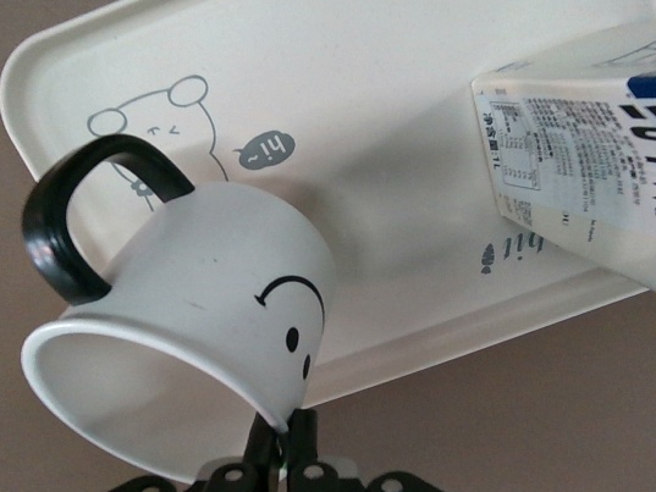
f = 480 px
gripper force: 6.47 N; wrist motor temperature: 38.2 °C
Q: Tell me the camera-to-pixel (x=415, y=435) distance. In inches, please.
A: roughly 11.6 inches
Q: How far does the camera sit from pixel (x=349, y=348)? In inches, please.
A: roughly 10.6 inches
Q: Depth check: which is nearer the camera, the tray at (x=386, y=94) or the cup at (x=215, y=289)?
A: the cup
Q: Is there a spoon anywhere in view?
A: No, there is no spoon in view.
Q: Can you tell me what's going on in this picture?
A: A black gripper is holding the rim of a tipped white mug with a smiley face and a black handle, over a pale tray with a cartoon bear that also has a printed carton on it.
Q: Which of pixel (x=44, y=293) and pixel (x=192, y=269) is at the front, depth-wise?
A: pixel (x=192, y=269)
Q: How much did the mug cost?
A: I can't tell the mug's price from a photo.
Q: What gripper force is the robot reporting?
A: The reported gripper force is 6.47 N.
